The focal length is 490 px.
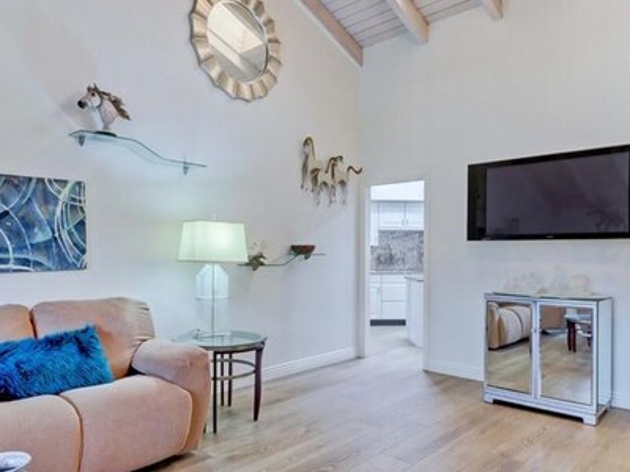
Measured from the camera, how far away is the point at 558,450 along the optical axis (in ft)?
9.16

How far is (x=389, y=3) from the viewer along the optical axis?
172 inches

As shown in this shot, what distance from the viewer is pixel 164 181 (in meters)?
3.50

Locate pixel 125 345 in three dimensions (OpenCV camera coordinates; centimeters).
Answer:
(-113, 65, 280)

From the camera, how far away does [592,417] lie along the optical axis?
3242 mm

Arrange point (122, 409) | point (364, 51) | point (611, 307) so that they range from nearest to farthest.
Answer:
point (122, 409) → point (611, 307) → point (364, 51)

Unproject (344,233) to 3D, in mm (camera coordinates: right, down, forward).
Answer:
(285, -14, 4982)

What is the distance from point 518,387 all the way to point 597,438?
0.64m

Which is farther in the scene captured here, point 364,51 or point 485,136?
point 364,51

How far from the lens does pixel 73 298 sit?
2.98 metres

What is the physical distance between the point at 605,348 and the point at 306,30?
143 inches

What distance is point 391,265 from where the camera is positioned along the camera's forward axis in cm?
814

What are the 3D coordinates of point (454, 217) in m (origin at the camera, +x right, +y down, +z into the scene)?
(1.24, -0.15, 4.47)

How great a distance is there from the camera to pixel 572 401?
3.36 meters

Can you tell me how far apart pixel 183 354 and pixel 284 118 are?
251 centimetres

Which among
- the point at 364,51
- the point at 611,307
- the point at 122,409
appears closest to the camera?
the point at 122,409

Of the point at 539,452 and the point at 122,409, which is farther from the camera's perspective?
the point at 539,452

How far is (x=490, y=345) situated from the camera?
375cm

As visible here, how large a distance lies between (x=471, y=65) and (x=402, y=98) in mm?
693

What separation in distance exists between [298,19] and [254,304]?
263cm

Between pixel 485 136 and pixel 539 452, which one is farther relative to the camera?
pixel 485 136

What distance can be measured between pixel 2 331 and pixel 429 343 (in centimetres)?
351

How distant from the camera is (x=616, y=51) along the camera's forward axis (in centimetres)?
373
